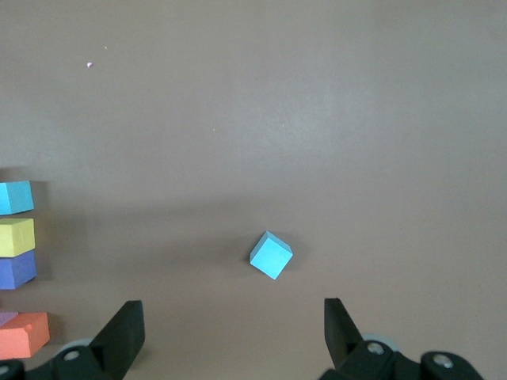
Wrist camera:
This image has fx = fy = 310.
Prompt: How far ahead along the tool axis is the light blue block near (x=272, y=253) from the TCP?
Response: approx. 40.8 centimetres

Prompt: what's the side-to-side gap from the fingers to the light blue block near (x=272, y=253)
Response: right by 4.6 centimetres

